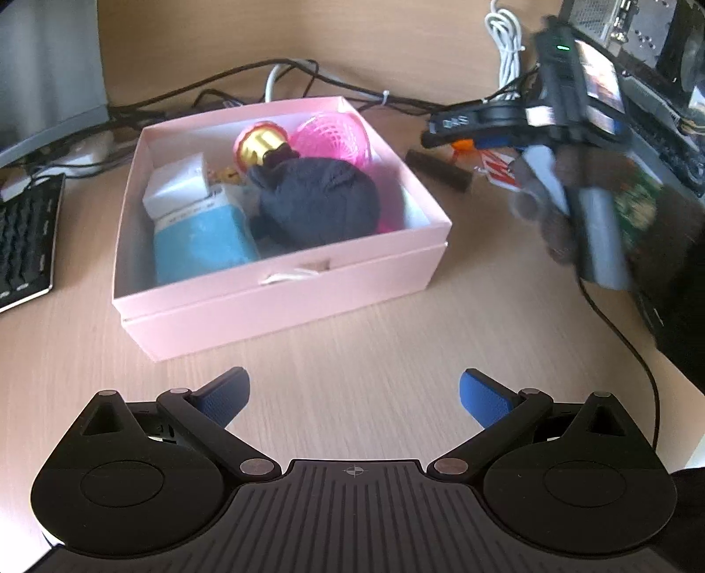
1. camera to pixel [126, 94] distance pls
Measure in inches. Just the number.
11.1
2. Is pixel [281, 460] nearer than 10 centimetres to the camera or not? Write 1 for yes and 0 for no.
0
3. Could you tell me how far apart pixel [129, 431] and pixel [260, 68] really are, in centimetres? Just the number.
40.6
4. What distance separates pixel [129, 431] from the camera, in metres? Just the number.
0.062
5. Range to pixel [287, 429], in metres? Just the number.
0.177
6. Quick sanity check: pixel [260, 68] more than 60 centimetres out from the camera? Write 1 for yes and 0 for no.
0
